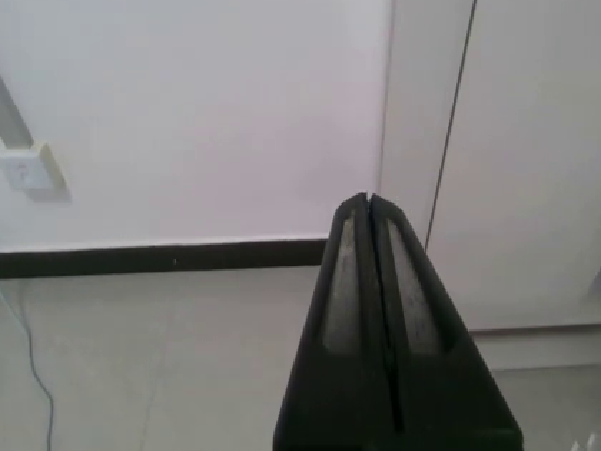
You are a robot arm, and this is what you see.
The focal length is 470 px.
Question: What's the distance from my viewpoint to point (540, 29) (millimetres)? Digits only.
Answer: 333

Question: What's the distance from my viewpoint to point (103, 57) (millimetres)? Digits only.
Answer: 582

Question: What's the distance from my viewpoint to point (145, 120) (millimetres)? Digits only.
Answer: 638

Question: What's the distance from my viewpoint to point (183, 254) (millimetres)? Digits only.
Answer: 790

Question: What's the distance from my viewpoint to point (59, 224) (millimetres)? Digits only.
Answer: 748

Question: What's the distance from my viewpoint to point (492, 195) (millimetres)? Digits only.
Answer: 439

